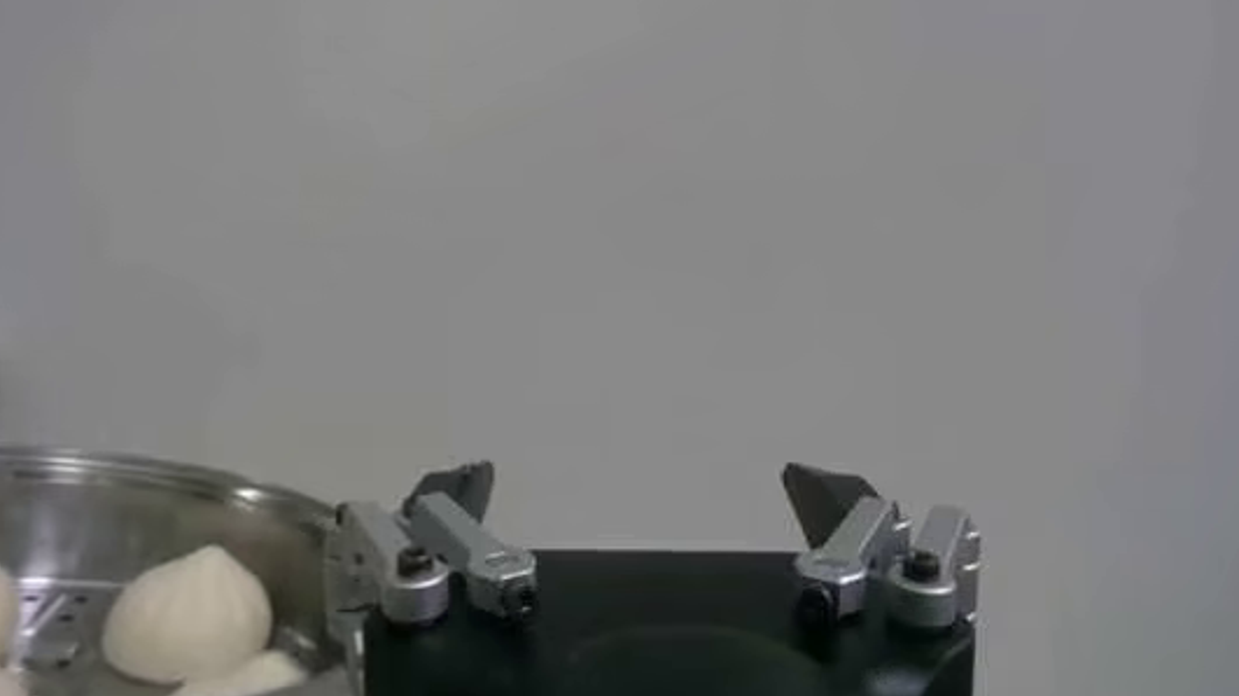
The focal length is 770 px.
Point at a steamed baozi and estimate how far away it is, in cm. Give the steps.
Pixel: (190, 615)
Opposite edges: (163, 566), (205, 675)
Size in the image = √((205 − 163)² + (675 − 566)²) = 117 px
Real size ≈ 6.0 cm
Distance = focal length × real size / size in the image = 770 × 6.0 / 117 = 39.5 cm
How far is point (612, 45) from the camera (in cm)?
62.7
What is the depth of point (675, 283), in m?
0.568
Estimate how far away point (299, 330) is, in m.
0.686
